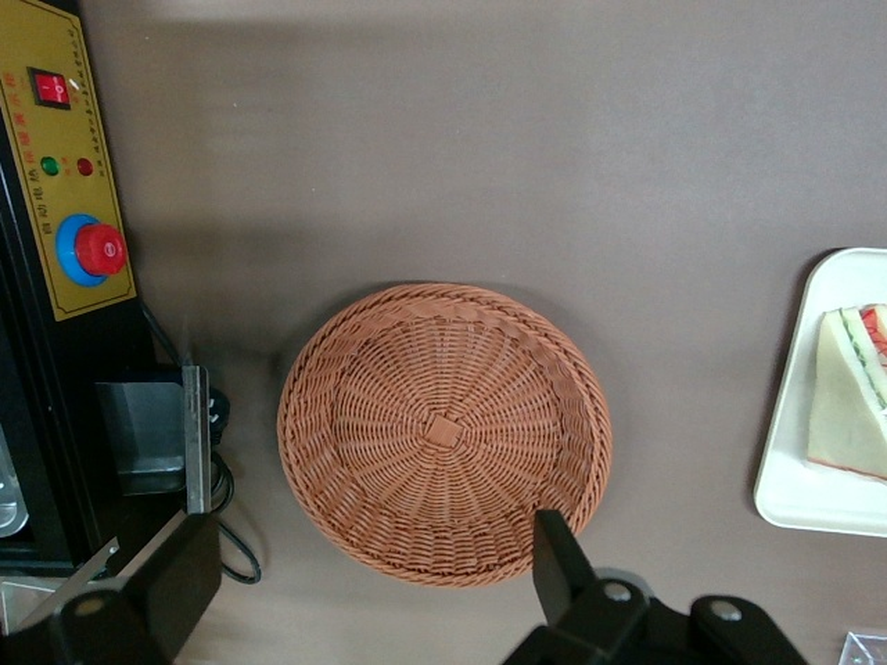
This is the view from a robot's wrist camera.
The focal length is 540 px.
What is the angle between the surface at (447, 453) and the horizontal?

1°

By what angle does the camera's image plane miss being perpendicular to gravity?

17°

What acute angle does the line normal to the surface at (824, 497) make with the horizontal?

89°

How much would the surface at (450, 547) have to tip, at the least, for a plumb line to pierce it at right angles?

50°

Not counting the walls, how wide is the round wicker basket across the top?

10.8 inches

